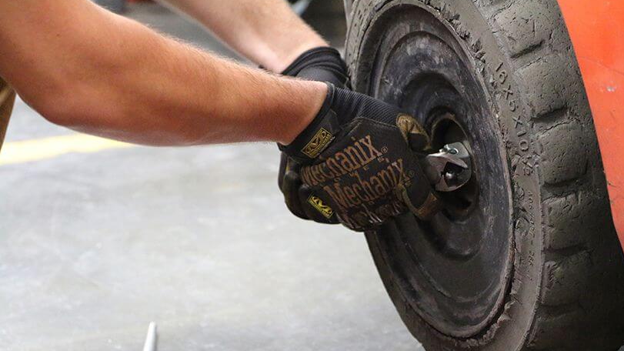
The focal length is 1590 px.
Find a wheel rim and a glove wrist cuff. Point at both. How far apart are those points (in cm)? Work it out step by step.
Wheel rim: pixel (474, 212), depth ≈ 147.0 cm
Glove wrist cuff: pixel (315, 133), depth ≈ 143.1 cm
Offset in the image plane ≈ 16.2 cm
Depth offset = 147.0 - 143.1 = 3.9 cm
Distance = √(offset in the image plane² + depth offset²) = √(16.2² + 3.9²) = 16.7 cm
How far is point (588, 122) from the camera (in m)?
1.30
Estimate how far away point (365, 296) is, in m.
1.89
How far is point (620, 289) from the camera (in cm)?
135.9
